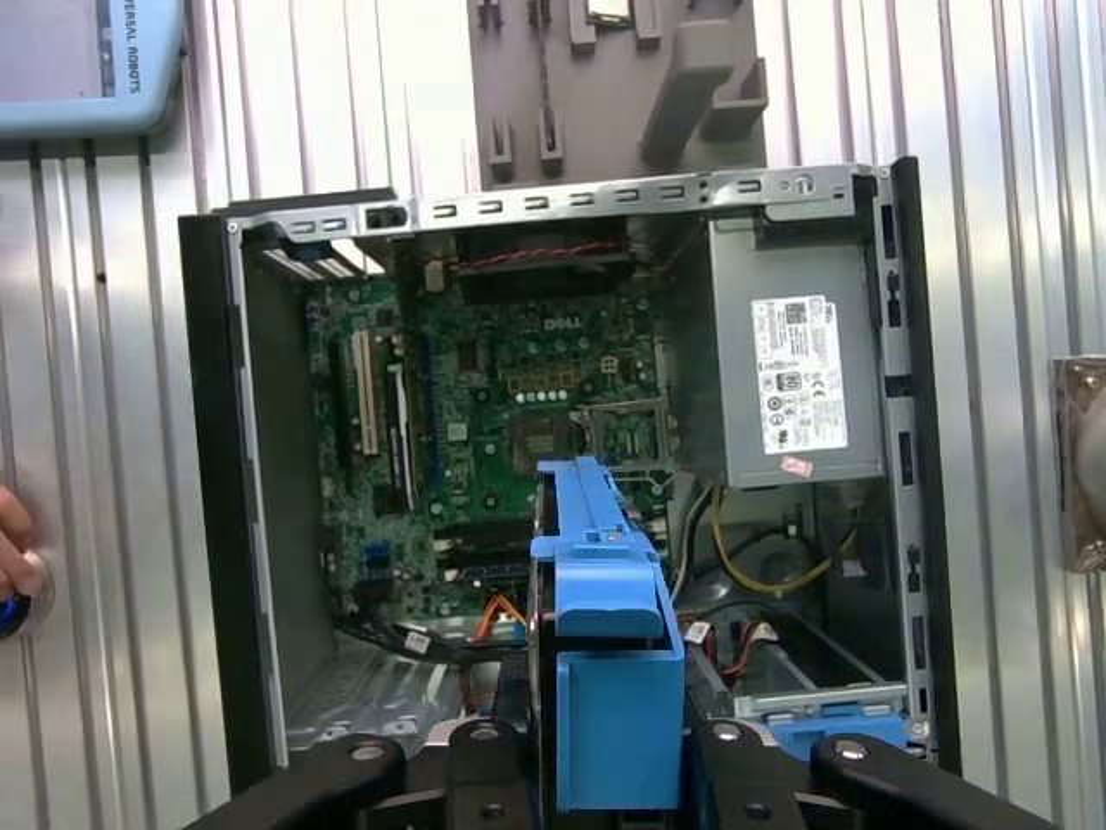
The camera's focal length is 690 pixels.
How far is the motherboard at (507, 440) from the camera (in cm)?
48.3
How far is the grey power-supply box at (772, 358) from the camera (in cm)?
34.8
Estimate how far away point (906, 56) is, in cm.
50.5
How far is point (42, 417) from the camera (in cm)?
50.5
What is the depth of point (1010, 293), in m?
0.506
